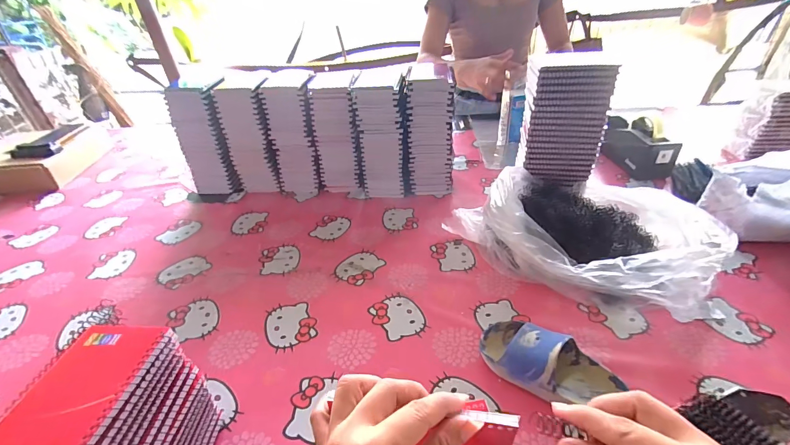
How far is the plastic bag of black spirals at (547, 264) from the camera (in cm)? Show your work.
Edge pixels: (451, 213), (724, 262)
Physical span ≈ 47.9 cm
Span in pixels = √((724 − 451)² + (262 − 213)²) = 277 px
Focal length ≈ 350 px
Depth = focal length × physical span / span in pixels = 350 × 47.9 / 277 = 60.5 cm
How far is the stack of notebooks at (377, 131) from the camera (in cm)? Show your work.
Edge pixels: (380, 67), (377, 197)
Physical span ≈ 29.2 cm
Span in pixels = √((380 − 377)² + (197 − 67)²) = 130 px
Depth = focal length × physical span / span in pixels = 350 × 29.2 / 130 = 78.6 cm
